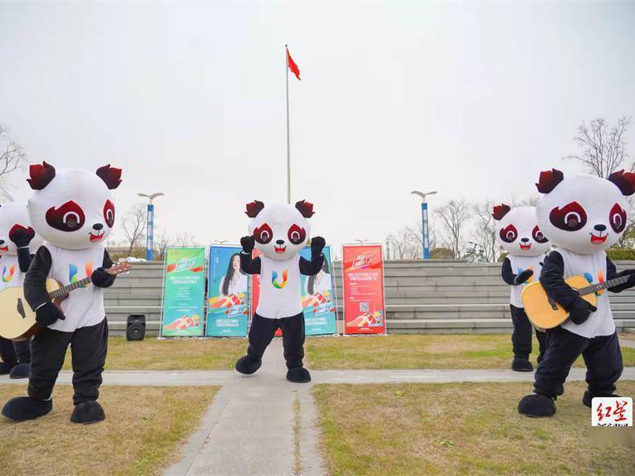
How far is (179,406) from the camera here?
4.79m

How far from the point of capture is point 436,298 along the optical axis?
12804mm

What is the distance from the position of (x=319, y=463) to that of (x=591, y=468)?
1856 mm

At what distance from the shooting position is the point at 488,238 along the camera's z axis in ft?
125

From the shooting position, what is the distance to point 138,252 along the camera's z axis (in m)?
37.6

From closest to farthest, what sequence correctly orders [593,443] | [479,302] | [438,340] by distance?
[593,443] < [438,340] < [479,302]

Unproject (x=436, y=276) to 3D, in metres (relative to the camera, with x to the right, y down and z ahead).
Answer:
(3.32, 1.07, 13.18)

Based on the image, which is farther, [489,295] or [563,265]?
[489,295]

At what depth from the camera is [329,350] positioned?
27.5 ft

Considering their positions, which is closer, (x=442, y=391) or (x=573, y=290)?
(x=573, y=290)

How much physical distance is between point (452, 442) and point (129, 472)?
2.38 m

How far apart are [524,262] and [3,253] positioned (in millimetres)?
7425

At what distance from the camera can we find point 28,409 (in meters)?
4.30

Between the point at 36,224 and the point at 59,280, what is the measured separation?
56 centimetres

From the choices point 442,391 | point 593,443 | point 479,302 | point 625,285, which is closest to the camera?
point 593,443

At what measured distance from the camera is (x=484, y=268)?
1339cm

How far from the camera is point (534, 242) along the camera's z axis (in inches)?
271

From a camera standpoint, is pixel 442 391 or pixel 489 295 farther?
pixel 489 295

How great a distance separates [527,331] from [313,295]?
16.4 ft

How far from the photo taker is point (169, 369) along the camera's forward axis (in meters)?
6.91

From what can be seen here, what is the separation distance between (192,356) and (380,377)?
3436 mm

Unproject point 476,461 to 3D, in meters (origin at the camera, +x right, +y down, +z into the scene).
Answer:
(1.12, 1.57, 3.33)

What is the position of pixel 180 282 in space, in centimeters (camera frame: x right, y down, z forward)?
(-307, 99, 1062)
